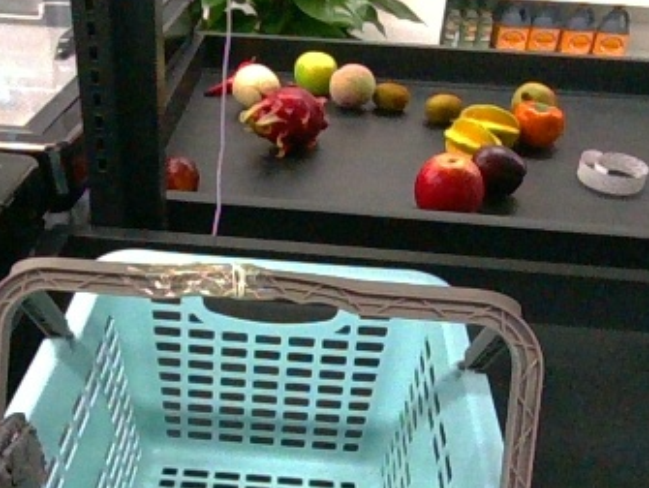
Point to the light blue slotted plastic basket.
x=270, y=378
